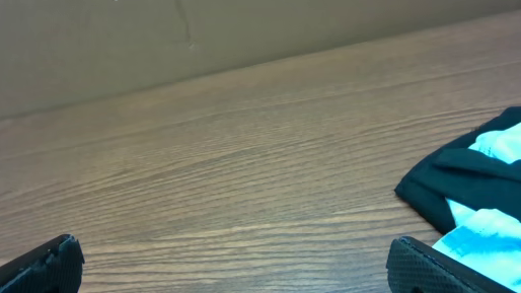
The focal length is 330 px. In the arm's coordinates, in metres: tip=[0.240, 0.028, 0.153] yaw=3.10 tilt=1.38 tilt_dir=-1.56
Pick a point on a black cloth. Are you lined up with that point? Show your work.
Black cloth: at (465, 176)
Where the gripper would land if lowered vertically: below the picture
Error right in the picture ≈ 0.163 m
Error up in the picture ≈ 0.146 m
Picture right, in the arm's axes = (cos(yaw), sin(yaw)) = (cos(3.10), sin(3.10)) = (-0.999, 0.042)
Picture up, in the arm's axes = (-sin(yaw), cos(yaw)) = (-0.042, -0.999)
Move = error right × picture right + error up × picture up = 0.163 × (-0.999, 0.042) + 0.146 × (-0.042, -0.999) = (-0.169, -0.139) m
Target = tip + move = (0.240, 0.028) + (-0.169, -0.139) = (0.071, -0.111) m
Length of the move = √((-0.169)² + (-0.139)²) = 0.219 m
Lined up (within 0.02 m)? 0.219 ≥ 0.02, so no
